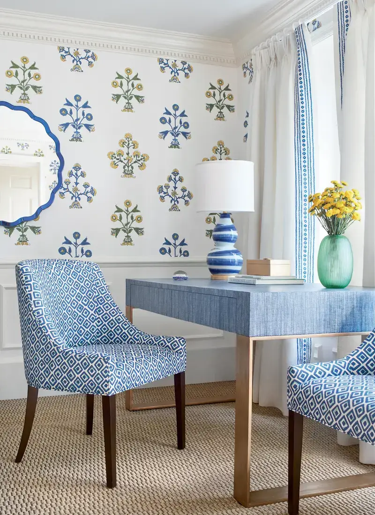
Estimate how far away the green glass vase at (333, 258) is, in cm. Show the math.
Edge pixels: (335, 235), (335, 288)
Actual size: about 21.2 cm
Size in pixels = 288 - 235 = 53 px
Focal length: about 520 px
Distance from the camera = focal length * actual size / size in pixels = 520 * 21.2 / 53 = 208.0 cm
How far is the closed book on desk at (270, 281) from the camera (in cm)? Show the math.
Edge pixels: (227, 279), (304, 281)
Actual size: about 30.7 cm
Size in pixels = sqrt((304 - 227)^2 + (281 - 279)^2) = 77 px
Distance from the camera = focal length * actual size / size in pixels = 520 * 30.7 / 77 = 207.3 cm
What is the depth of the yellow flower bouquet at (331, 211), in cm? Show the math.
Edge pixels: (319, 221), (358, 191)
Actual size: about 19.8 cm
Size in pixels = sqrt((358 - 319)^2 + (221 - 191)^2) = 49 px
Distance from the camera = focal length * actual size / size in pixels = 520 * 19.8 / 49 = 210.1 cm
